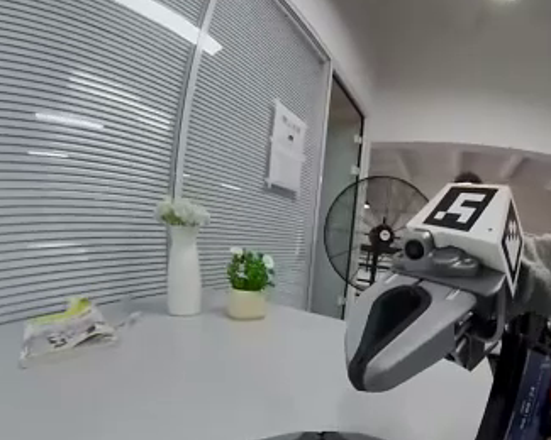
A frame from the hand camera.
From where the picture was taken, the spot at (377, 217) is about 1.8 meters away.
The spot at (216, 236) is at a depth of 1.2 meters.
In this photo, of the spot at (378, 302) and the spot at (434, 183), the more distant one is the spot at (434, 183).
In the real scene, the spot at (434, 183) and the spot at (182, 175) are separated by 3.5 meters, point to point.
As the crow flies, the spot at (129, 132) to the spot at (216, 236) is 0.6 meters.
